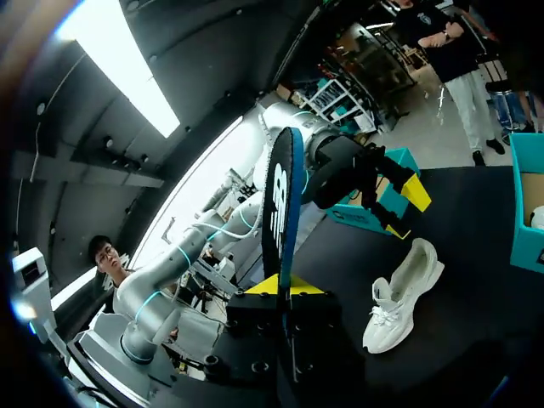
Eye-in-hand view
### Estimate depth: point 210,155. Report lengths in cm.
About 438.7 cm.

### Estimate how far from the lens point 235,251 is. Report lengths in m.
It's roughly 2.016 m from the lens.

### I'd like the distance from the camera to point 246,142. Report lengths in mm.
Depth: 4592 mm.

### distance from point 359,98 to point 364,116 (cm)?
40.0 cm or so.

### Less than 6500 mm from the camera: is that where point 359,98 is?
Yes

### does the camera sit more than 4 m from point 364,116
No

